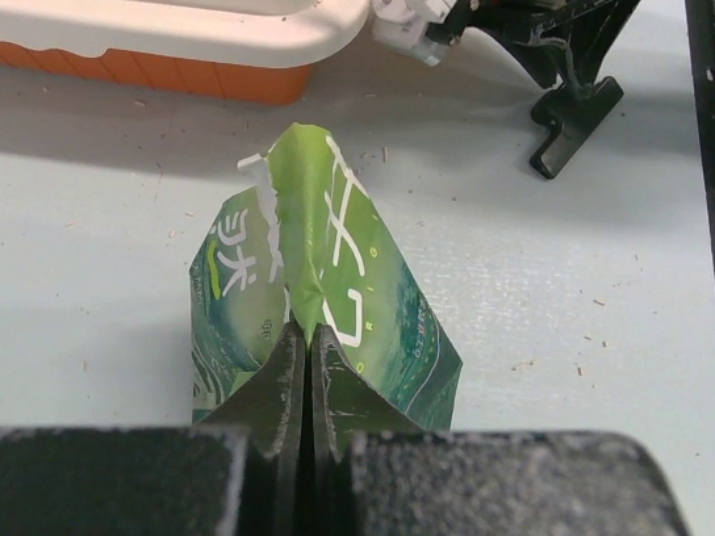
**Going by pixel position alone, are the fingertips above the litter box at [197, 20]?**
No.

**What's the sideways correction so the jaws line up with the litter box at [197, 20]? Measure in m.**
In the left-right direction, the litter box is displaced from the claw by 0.062 m to the left.

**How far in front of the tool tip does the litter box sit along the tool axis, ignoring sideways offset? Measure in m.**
In the gripper's forward direction, the gap from the tips to the litter box measures 0.201 m.

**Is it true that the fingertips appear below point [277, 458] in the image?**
No.

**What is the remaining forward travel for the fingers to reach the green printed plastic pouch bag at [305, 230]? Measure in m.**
The along-axis distance from the fingertips to the green printed plastic pouch bag works out to 0.019 m.

